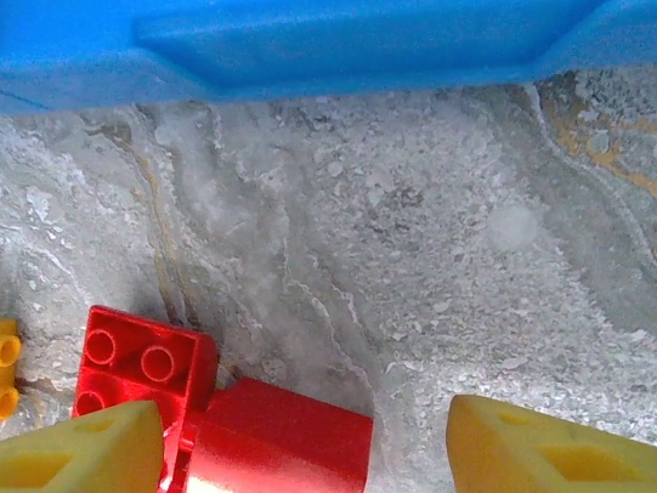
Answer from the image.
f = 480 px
Suppose the frame gets spun around a half turn. Would the studded red brick at column 141, row 369 then be to the left or right of the smooth red brick at column 275, row 460? Right
If the arm slides the studded red brick at column 141, row 369 to the right in the image, does that move it toward or away from the smooth red brick at column 275, row 460? Toward
